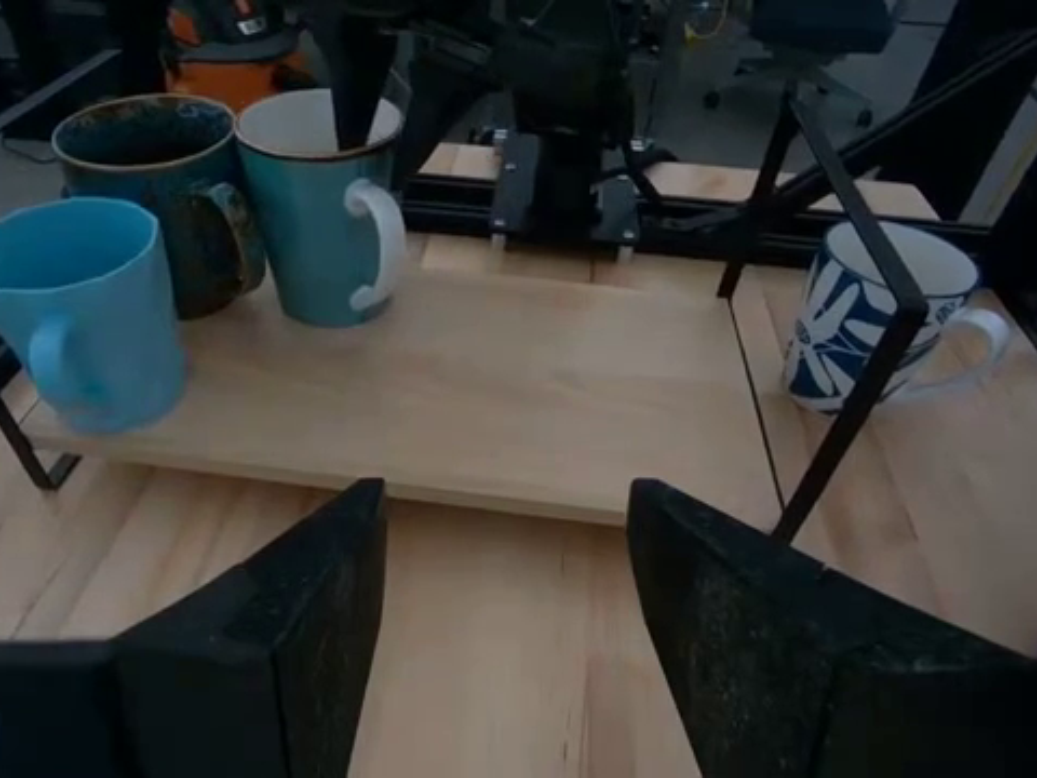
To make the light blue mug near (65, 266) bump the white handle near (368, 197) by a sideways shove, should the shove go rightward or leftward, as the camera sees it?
rightward
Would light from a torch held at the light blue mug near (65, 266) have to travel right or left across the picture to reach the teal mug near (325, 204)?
right
